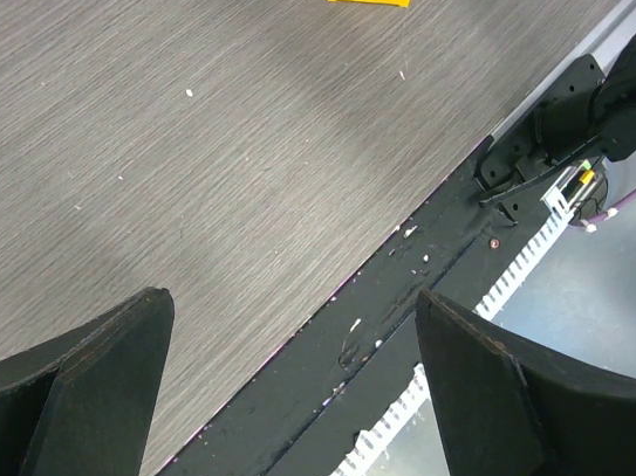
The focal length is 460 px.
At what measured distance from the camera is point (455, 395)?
0.371 ft

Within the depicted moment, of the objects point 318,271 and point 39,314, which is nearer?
point 39,314

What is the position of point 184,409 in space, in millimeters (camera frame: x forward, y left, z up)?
(326, 96, -124)

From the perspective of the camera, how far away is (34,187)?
0.29m

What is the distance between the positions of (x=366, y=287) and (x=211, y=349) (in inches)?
5.30

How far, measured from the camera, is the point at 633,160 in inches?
20.39

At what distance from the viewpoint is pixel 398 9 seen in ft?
1.34

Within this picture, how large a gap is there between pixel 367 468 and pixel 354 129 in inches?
11.10

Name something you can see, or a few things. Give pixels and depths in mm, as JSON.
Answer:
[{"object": "bench", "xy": [163, 135], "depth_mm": 328}]

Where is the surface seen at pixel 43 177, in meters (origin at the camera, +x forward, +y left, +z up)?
(0.297, 0.182, 0.040)

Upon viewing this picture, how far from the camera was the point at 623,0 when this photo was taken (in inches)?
20.47

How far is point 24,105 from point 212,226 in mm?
146

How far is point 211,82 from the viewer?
342mm

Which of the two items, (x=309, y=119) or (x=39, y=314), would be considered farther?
(x=309, y=119)

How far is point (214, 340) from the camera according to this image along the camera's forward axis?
336 millimetres

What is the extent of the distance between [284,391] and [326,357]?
0.04 metres

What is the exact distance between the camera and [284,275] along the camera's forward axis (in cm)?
35.8

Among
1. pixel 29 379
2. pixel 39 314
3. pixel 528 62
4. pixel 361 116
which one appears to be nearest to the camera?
pixel 29 379
